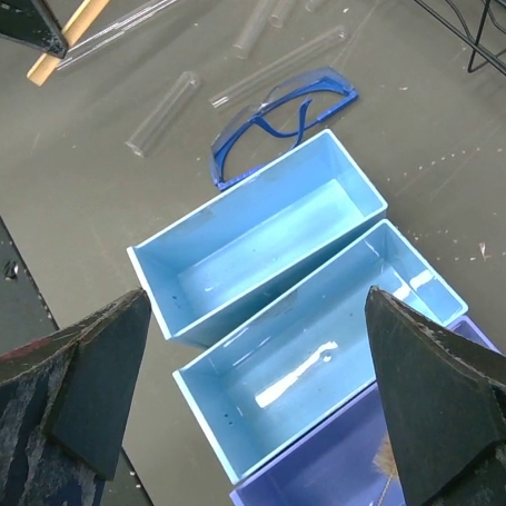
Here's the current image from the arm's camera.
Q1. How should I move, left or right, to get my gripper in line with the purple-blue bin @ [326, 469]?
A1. Right, that's it.

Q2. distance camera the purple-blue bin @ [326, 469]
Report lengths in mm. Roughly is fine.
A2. Maybe 300 mm.

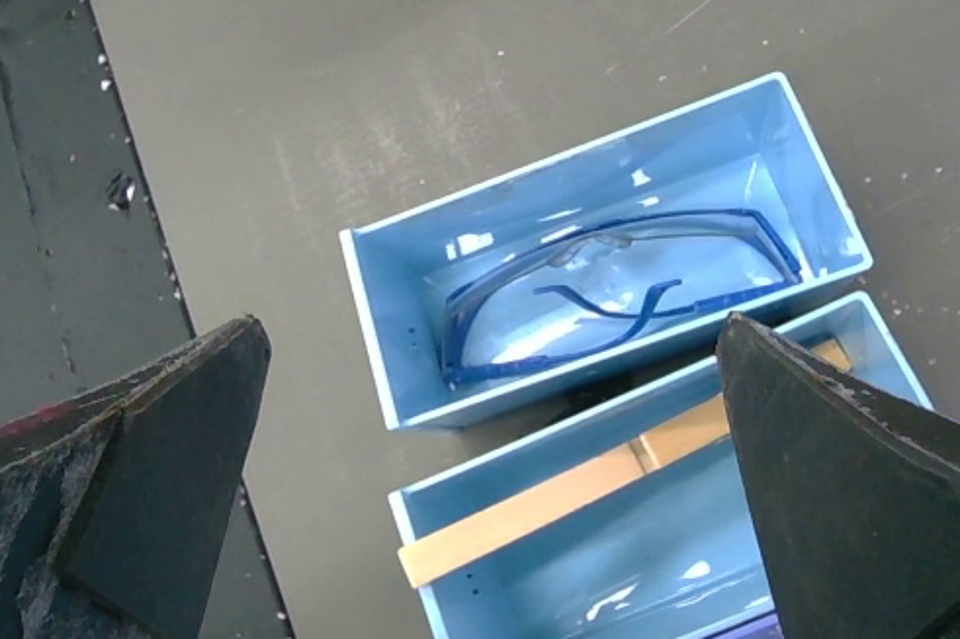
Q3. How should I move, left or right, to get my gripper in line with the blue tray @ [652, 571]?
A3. Right, that's it.

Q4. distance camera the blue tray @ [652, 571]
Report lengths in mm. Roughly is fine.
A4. Maybe 294 mm.

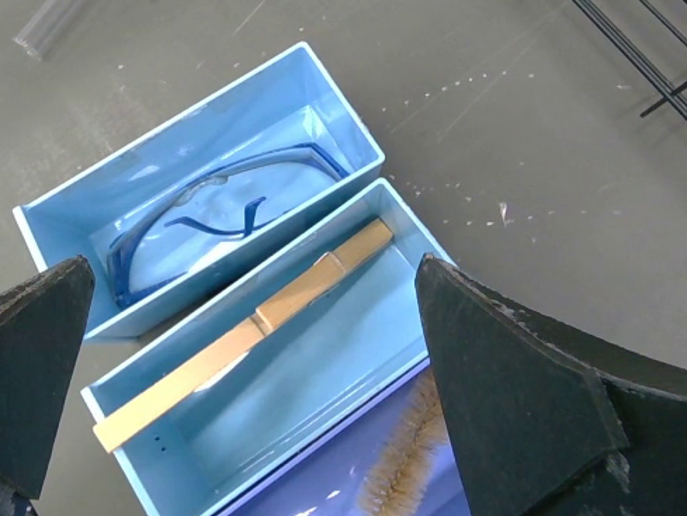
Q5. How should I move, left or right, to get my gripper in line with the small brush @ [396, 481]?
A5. Right, that's it.

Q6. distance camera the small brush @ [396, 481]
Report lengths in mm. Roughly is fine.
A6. Maybe 243 mm.

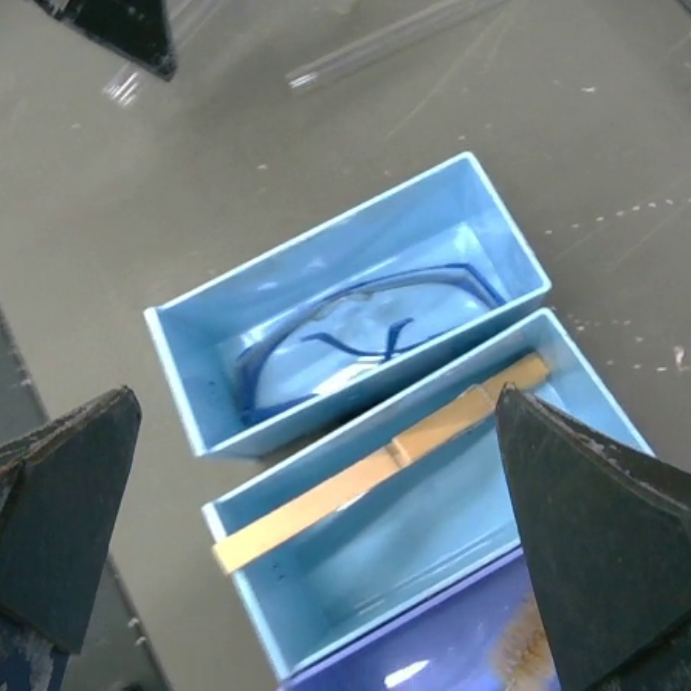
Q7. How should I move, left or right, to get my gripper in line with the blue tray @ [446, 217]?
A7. Right, that's it.

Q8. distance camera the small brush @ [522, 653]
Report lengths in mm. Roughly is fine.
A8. Maybe 241 mm.

